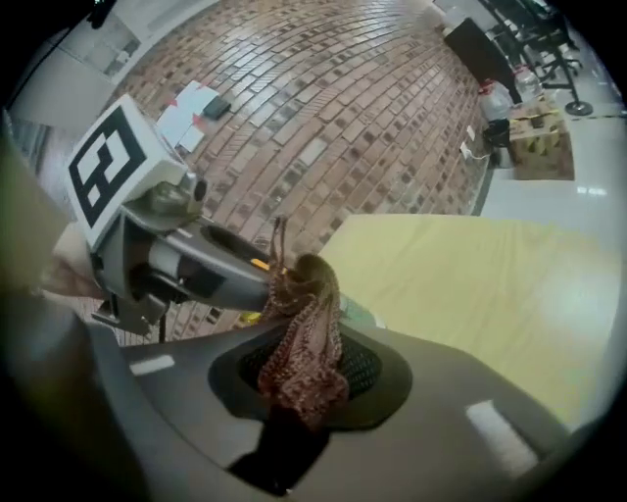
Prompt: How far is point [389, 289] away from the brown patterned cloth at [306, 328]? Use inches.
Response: Straight line: 6.2 inches.

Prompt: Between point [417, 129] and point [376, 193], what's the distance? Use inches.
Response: Roughly 17.1 inches in a straight line.

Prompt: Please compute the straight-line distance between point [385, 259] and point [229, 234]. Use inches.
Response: roughly 9.2 inches

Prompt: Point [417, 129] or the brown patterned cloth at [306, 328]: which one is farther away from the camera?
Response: I'd go with point [417, 129].

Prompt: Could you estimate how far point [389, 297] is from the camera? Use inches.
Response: Estimated at 7.2 inches.

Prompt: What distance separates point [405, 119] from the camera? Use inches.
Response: Maybe 19.8 inches.

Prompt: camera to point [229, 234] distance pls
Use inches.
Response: The camera is 5.4 inches from point [229, 234].

